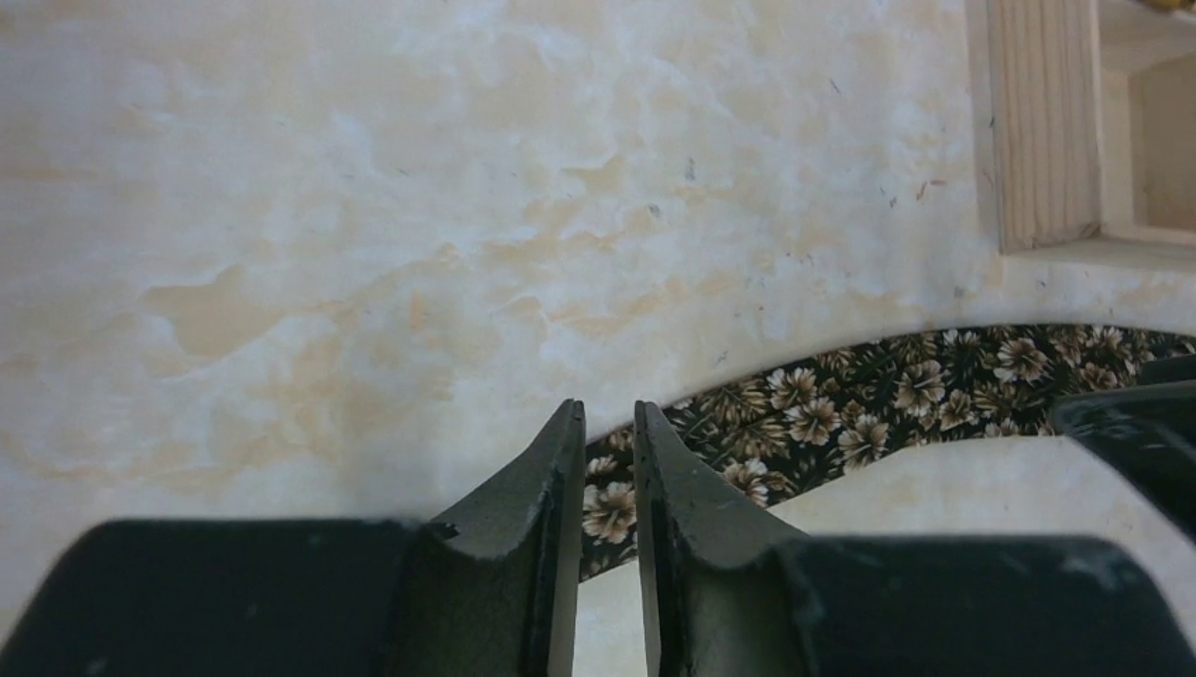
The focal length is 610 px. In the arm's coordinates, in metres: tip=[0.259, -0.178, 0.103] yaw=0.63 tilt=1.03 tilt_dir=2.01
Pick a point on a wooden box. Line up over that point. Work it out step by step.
Wooden box: pixel (1089, 57)
Spot straight below the gripper: (538, 417)
Error right in the picture ≈ 0.238 m
Error up in the picture ≈ 0.162 m
Picture right, in the arm's axes = (cos(yaw), sin(yaw)) = (cos(0.63), sin(0.63)) = (0.808, 0.589)
Picture up, in the arm's axes = (-sin(yaw), cos(yaw)) = (-0.589, 0.808)
Move = error right · picture right + error up · picture up = 0.238 · (0.808, 0.589) + 0.162 · (-0.589, 0.808) = (0.097, 0.271) m
Target = tip + move = (0.259, -0.178) + (0.097, 0.271) = (0.356, 0.093) m
Length of the move = √(0.097² + 0.271²) = 0.288 m
Lined up before the move (within 0.02 m)? 0.288 ≥ 0.02, so no
